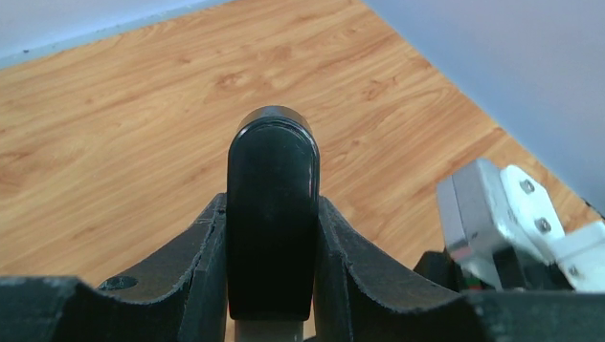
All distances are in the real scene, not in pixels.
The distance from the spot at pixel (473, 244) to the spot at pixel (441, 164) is 0.503 meters.
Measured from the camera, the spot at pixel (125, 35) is 0.590 meters away.
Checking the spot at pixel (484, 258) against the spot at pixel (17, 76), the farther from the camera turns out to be the spot at pixel (17, 76).
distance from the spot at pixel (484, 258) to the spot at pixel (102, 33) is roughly 0.609 meters
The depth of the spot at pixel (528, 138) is 0.765 meters.
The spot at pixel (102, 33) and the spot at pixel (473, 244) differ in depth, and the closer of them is the spot at pixel (473, 244).
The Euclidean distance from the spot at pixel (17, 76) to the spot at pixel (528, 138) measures 0.819 meters.
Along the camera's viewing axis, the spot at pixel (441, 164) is 0.636 meters out.
